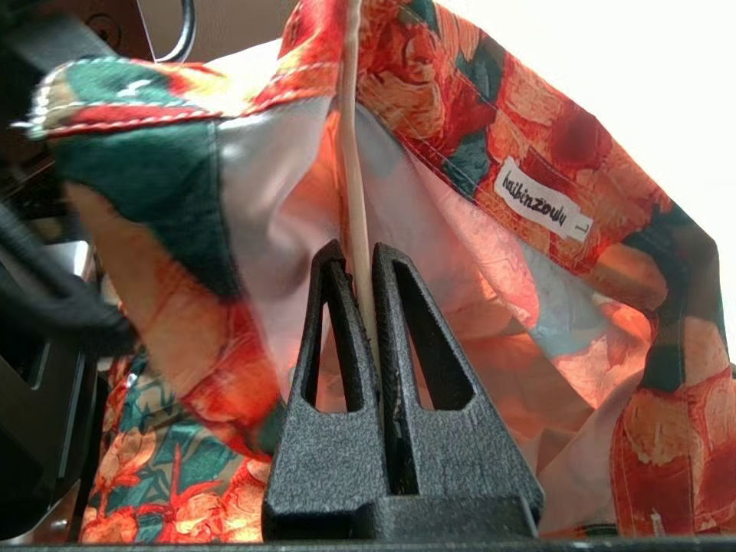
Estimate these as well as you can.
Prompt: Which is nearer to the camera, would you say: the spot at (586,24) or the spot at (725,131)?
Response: the spot at (725,131)

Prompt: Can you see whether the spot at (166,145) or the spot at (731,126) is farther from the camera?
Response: the spot at (731,126)

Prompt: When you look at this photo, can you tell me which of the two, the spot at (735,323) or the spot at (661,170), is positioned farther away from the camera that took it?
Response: the spot at (661,170)

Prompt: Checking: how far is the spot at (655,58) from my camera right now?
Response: 0.593 metres

